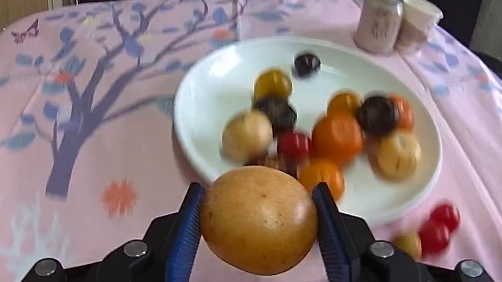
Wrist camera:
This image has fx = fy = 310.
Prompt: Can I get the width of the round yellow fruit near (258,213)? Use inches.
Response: 1.6 in

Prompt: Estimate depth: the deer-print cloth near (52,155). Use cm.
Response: 24.5 cm

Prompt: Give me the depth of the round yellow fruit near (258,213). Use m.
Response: 0.097 m

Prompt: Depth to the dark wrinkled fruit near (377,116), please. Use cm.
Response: 25.1 cm

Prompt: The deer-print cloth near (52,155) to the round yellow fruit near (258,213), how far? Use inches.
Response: 9.7 in

